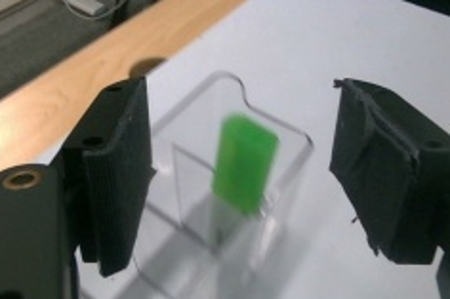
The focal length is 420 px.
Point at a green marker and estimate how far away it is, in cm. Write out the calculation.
Location: (245, 160)
Edges: (215, 157), (269, 171)
Span in pixels = √((269 - 215)² + (171 - 157)²) = 56 px
True span ≈ 2.4 cm
Distance = focal length · true span / span in pixels = 420 · 2.4 / 56 = 18.0 cm
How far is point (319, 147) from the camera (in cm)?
32.3
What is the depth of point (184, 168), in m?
0.22
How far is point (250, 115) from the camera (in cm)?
22.5
